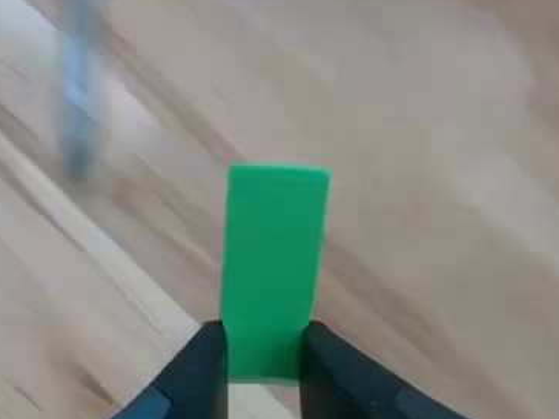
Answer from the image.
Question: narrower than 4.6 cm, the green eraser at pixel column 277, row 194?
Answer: Yes

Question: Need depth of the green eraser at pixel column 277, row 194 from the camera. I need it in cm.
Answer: It's 9.5 cm away.

